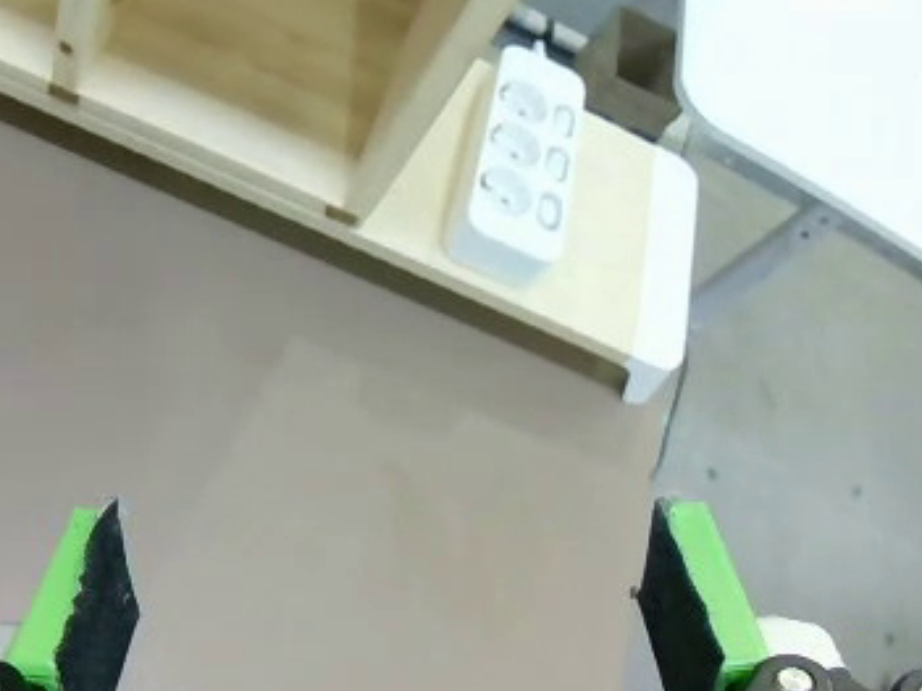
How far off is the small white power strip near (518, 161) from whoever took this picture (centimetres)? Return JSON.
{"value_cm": 62.6}

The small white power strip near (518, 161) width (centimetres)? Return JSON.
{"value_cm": 7.3}

